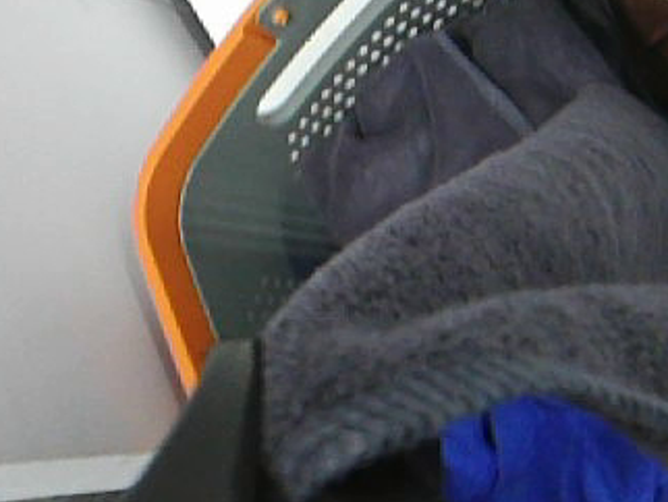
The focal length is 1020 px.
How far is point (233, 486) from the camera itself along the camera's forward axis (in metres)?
0.086

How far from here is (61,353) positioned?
0.546 metres

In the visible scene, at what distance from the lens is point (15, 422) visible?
504 millimetres

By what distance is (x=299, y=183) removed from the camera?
0.569m

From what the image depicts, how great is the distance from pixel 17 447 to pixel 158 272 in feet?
0.348

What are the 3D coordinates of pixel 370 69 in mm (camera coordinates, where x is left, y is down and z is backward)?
(-19, -96, -535)

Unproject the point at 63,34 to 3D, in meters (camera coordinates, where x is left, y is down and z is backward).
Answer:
(0.194, -0.155, -0.713)

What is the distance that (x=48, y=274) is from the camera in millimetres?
574

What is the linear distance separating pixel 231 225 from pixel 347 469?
1.583ft

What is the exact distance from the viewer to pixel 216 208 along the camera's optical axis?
1.830 feet

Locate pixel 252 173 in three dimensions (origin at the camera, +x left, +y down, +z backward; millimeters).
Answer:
(44, -42, -552)

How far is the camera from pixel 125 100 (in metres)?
0.721

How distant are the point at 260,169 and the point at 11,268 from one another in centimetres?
14.7

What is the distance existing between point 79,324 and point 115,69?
24.0 cm

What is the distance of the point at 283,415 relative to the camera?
0.100 m

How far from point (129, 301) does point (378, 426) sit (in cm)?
53.0

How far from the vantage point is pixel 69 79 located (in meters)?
0.688
